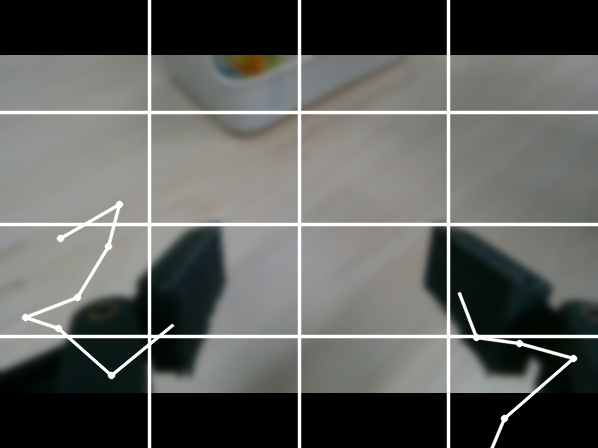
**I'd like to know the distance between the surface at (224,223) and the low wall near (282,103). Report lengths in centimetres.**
Approx. 10.1 cm.

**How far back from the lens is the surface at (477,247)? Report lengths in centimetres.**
Approx. 8.2 cm.

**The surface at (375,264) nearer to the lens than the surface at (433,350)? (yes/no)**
No.

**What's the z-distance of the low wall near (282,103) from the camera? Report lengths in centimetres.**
Approx. 22.7 cm.

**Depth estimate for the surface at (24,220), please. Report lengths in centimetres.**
Approx. 19.2 cm.

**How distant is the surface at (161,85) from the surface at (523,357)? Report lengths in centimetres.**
Approx. 30.9 cm.

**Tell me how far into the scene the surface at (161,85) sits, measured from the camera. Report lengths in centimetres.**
Approx. 27.2 cm.

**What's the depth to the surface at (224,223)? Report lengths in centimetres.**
Approx. 19.5 cm.

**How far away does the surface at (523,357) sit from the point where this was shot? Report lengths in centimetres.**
Approx. 7.1 cm.

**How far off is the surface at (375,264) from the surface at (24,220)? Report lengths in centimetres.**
Approx. 22.1 cm.

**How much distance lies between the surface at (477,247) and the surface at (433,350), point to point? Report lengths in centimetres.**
Approx. 9.7 cm.

